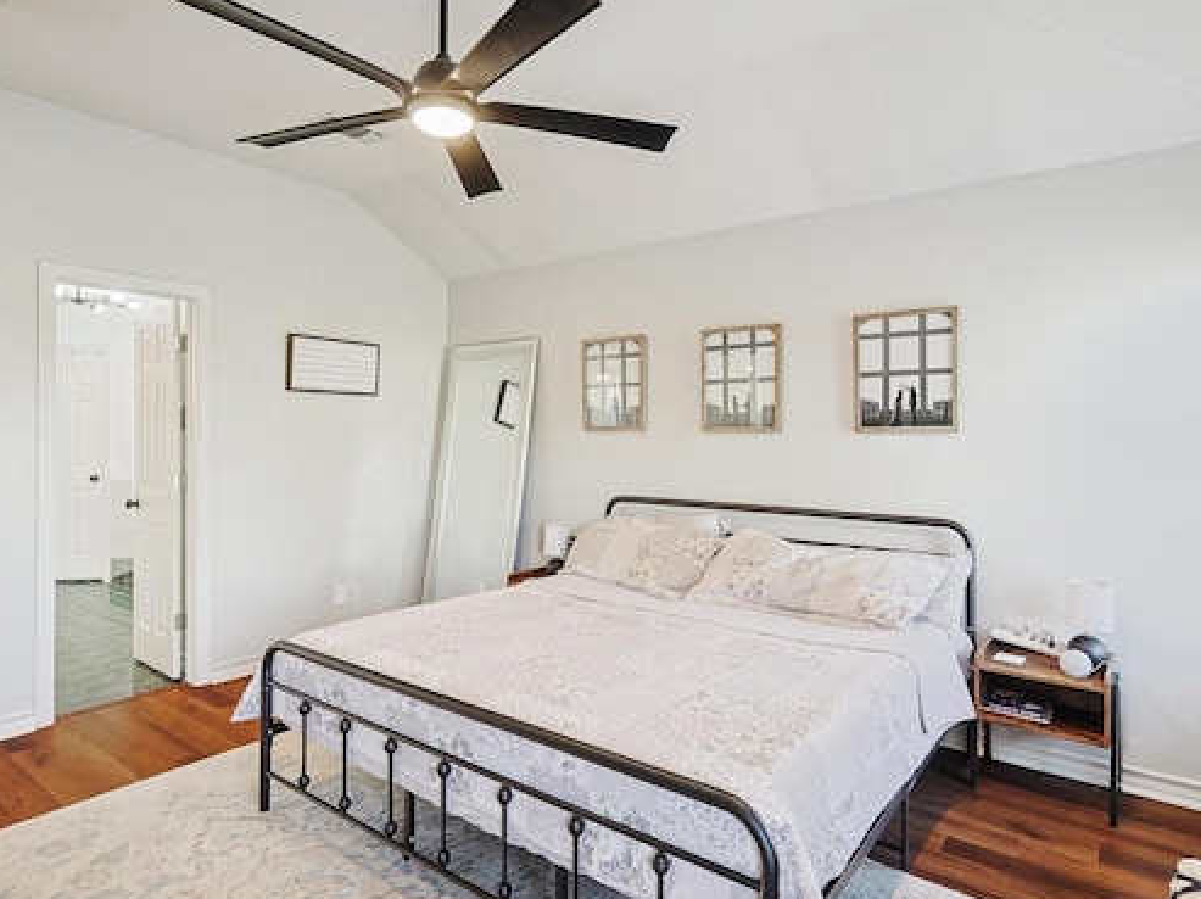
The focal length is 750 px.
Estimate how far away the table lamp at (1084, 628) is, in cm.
286.9
